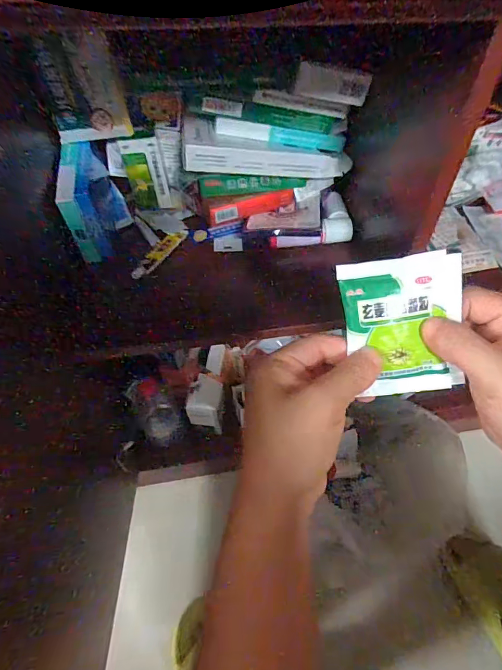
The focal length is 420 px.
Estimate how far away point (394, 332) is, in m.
0.240
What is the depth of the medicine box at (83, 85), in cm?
50.5
